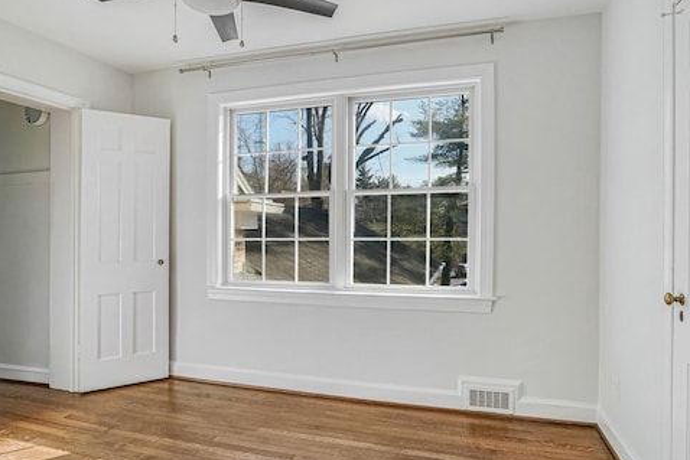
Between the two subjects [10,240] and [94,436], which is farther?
[10,240]

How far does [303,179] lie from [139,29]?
1560 millimetres

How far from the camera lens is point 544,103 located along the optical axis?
3.02 metres

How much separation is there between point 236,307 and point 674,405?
2.90m

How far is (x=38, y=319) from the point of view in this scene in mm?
3793

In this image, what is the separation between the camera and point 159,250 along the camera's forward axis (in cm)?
380

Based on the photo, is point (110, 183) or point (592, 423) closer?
point (592, 423)

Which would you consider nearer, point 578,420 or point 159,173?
point 578,420

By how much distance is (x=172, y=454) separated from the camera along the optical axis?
8.26 ft

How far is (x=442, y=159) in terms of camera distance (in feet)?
10.9

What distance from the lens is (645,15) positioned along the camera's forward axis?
2.19 m

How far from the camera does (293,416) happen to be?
3084 mm

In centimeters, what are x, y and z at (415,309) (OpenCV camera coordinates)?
(50, 57, 326)

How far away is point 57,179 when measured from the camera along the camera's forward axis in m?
3.60

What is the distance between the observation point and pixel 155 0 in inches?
110

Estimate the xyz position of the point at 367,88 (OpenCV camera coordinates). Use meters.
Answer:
(0.16, -1.05, 3.39)

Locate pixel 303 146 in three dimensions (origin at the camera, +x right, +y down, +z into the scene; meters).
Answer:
(-0.33, -0.67, 3.66)

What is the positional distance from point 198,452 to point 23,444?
3.43 ft

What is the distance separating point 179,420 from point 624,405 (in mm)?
2658

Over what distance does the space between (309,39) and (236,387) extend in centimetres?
274

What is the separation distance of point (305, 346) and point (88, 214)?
1948mm
